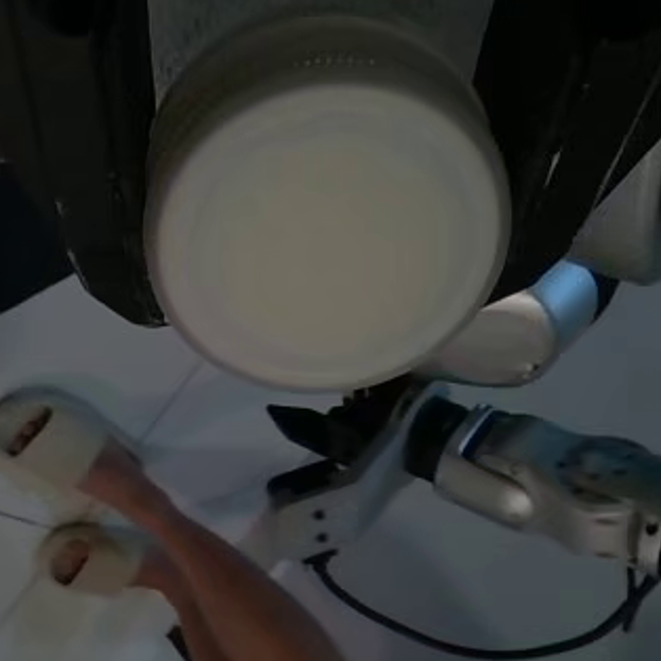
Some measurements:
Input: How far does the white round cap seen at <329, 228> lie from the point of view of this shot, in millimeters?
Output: 77 millimeters
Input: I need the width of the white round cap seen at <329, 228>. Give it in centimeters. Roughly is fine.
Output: 3 centimeters
